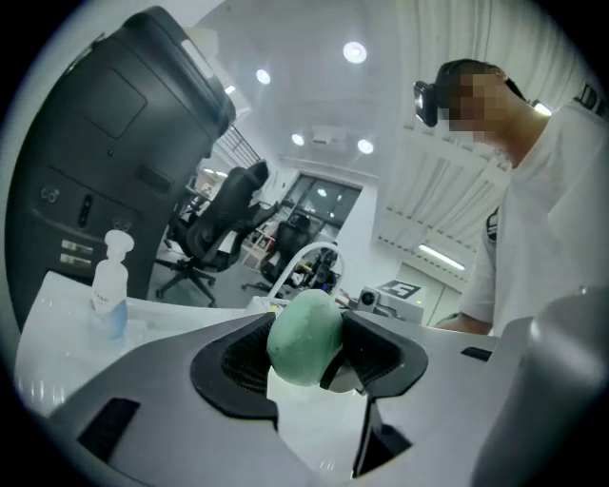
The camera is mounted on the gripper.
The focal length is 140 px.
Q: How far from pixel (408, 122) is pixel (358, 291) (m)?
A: ~4.57 metres
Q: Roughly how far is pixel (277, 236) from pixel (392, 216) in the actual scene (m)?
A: ~2.70 metres
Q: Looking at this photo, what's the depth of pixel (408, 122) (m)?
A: ~1.16 metres
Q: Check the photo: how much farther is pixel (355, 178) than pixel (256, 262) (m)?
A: ~2.36 metres
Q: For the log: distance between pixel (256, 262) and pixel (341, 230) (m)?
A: ~3.39 metres
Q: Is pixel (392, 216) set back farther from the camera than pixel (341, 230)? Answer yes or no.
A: No
